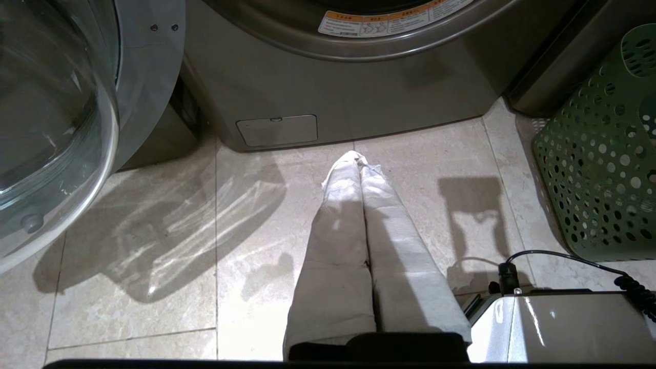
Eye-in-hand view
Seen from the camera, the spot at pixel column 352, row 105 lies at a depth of 0.657 metres.
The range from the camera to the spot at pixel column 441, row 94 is 0.679 metres.
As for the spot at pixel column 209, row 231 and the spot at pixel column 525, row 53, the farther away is the spot at pixel column 209, row 231.
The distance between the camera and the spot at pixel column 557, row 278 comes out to 0.690 metres.
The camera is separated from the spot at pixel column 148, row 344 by 0.644 metres.
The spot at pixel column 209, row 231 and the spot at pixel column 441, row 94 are 0.568 metres apart.
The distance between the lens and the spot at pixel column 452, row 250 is 0.711 metres.
